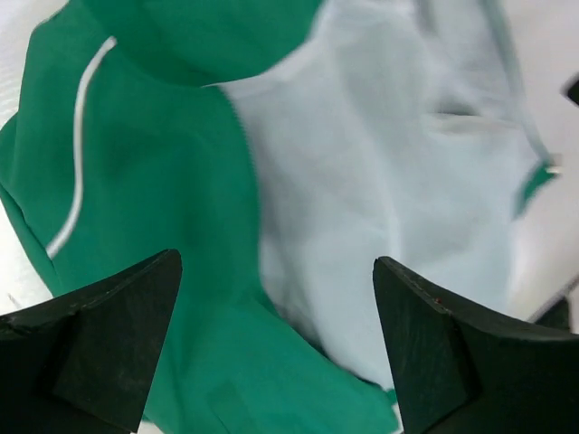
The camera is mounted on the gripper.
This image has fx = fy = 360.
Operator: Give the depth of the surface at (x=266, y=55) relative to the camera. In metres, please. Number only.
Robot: 0.265
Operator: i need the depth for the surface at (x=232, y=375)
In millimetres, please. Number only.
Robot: 288
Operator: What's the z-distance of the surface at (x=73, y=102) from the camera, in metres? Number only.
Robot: 0.204
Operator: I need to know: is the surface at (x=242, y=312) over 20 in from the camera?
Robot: nope
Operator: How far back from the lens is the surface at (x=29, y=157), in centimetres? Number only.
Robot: 19.9
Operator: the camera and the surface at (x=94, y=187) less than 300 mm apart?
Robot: yep
